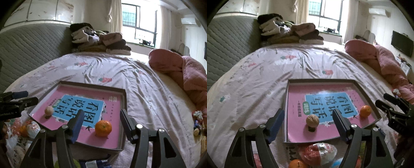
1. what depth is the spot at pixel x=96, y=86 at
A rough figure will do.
The spot at pixel x=96, y=86 sits 13 in from the camera.
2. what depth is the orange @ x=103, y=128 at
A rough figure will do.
The orange @ x=103, y=128 sits 6 in from the camera.
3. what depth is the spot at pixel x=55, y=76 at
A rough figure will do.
The spot at pixel x=55, y=76 sits 17 in from the camera.
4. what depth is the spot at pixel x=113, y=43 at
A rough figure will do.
The spot at pixel x=113, y=43 sits 40 in from the camera.
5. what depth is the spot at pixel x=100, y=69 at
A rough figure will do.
The spot at pixel x=100, y=69 sits 20 in from the camera.
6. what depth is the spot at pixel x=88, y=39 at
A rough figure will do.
The spot at pixel x=88, y=39 sits 41 in from the camera.
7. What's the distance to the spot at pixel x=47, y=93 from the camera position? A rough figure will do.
The camera is separated from the spot at pixel x=47, y=93 by 11 in.
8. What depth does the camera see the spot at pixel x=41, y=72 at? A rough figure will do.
The range from the camera to the spot at pixel x=41, y=72 is 19 in.
